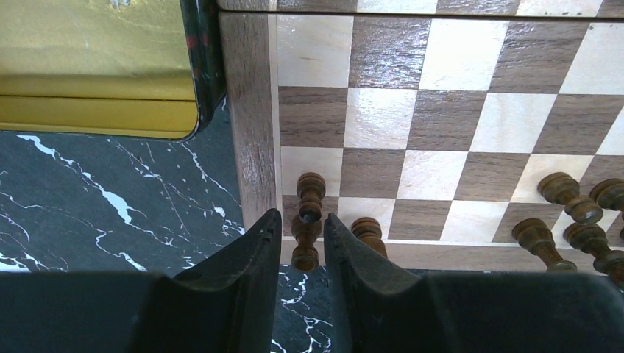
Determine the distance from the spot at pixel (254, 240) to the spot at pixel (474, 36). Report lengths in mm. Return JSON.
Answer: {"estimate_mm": 116}
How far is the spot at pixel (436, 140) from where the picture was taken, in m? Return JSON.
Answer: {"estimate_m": 0.151}
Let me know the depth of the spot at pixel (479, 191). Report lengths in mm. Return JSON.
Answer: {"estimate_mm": 166}
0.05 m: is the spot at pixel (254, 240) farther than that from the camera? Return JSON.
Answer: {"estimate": true}
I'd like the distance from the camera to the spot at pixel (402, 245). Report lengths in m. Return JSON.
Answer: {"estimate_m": 0.190}
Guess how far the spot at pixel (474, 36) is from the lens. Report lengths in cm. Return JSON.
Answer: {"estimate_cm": 12.6}
